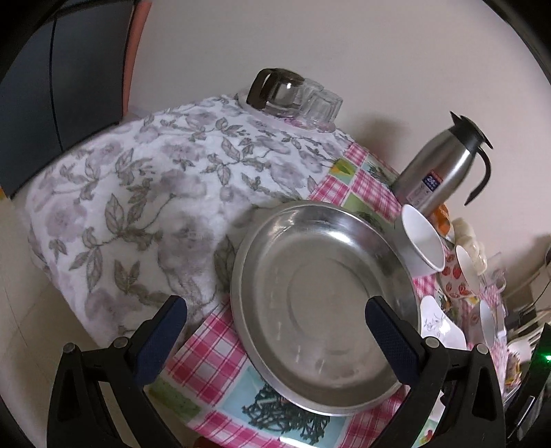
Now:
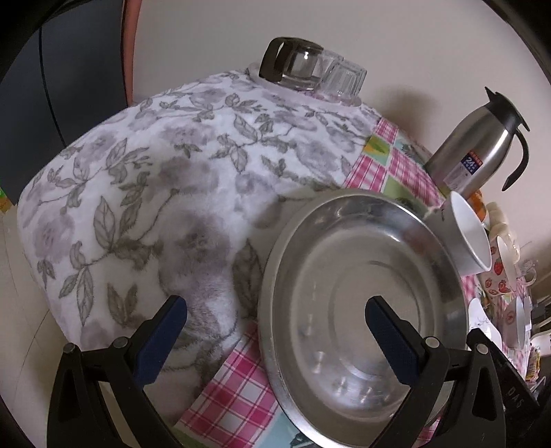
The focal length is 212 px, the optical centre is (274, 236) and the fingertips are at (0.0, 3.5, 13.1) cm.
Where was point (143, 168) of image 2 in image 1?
[147, 175]
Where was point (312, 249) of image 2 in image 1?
[275, 244]
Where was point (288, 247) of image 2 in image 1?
[254, 242]
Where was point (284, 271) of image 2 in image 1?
[252, 258]
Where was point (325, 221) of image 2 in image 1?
[286, 224]
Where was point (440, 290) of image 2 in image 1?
[392, 287]
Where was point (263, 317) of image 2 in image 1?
[234, 293]
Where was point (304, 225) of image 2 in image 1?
[268, 226]
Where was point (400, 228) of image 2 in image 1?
[352, 234]
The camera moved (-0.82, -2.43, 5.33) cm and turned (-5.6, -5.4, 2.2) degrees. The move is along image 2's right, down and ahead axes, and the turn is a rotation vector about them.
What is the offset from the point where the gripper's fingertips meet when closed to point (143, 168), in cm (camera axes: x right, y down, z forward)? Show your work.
Same point in image 1: (147, 175)
Lens distortion: too large to triangulate
Depth by eye ≈ 18.0 cm
Right of the camera ≈ -13.5 cm
Down from the camera ≈ -7.0 cm
From the fingertips = (right, down, depth) - fingertips = (-13.5, -7.0, 18.0) - (0.0, 3.5, 13.1) = (-13.5, -10.5, 4.9) cm
Would closing now pinch that exact spot? no
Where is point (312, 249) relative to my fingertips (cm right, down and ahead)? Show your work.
Same point in image 1: (275, 244)
Lens distortion: small
With the camera's turn undone = (275, 244) rotated by (5.6, 5.4, -2.2) degrees = (295, 223)
Parallax in y = 223 - 249 = -26 px
Pixels from centre = 223 - 236 = -13 px
Depth = (focal length × move down - pixels from centre × move ahead) / parallax = (212 × (-2.43) - (-13) × 5.33) / (-26) = (-515.16 - (-69.29)) / (-26) = -445.87 / (-26) = 17.1 cm
Right of the camera = (x - centre x) × depth / focal length = (312 - 274) × 17.1 / 212 = 3.1 cm
Down from the camera = (y - centre y) × depth / focal length = (249 - 236) × 17.1 / 212 = 1.0 cm
From the fingertips = (right, down, depth) - fingertips = (3.1, 1.0, 17.1) - (0.0, 3.5, 13.1) = (3.1, -2.5, 4.0) cm
Would closing now pinch that exact spot? no
